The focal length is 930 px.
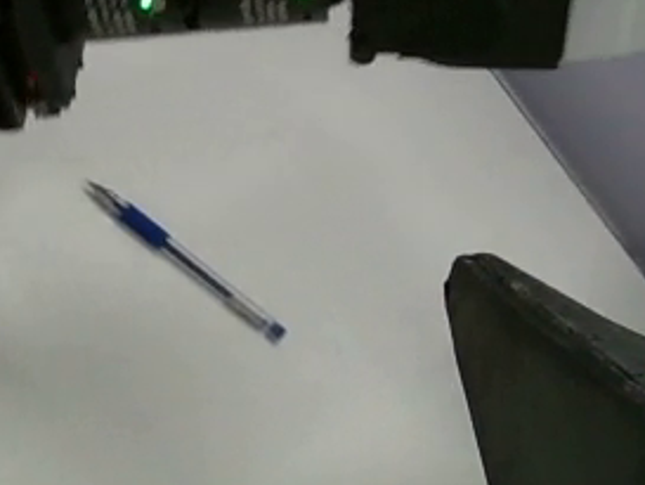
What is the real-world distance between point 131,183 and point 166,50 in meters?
0.116

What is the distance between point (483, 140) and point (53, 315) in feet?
1.440

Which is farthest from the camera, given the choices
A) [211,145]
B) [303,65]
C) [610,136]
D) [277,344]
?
[610,136]

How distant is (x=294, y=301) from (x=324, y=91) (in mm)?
191

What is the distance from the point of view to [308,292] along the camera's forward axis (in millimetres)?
556

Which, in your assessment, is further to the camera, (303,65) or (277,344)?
(303,65)

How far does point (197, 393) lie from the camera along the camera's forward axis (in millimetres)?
469

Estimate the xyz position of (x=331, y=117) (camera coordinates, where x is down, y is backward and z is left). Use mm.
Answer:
(-89, -656, -6)

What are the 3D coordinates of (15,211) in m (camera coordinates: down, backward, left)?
(-0.015, -0.450, 0.154)

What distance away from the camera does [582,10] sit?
31.7 cm

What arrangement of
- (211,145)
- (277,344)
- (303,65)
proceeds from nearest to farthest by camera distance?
1. (277,344)
2. (211,145)
3. (303,65)

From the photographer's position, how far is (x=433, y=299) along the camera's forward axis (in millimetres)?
626

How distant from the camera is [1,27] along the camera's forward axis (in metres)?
0.325

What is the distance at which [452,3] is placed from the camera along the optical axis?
307mm

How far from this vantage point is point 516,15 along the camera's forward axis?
0.317 meters

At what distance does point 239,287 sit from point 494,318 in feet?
1.300

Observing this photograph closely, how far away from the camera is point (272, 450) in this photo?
0.482m

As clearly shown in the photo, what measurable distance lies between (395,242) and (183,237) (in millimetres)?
172

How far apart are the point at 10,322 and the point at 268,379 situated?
0.478 ft

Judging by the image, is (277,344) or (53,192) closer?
(53,192)

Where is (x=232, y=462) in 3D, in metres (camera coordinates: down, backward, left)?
(0.108, -0.463, 0.045)

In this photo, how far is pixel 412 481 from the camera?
535 mm
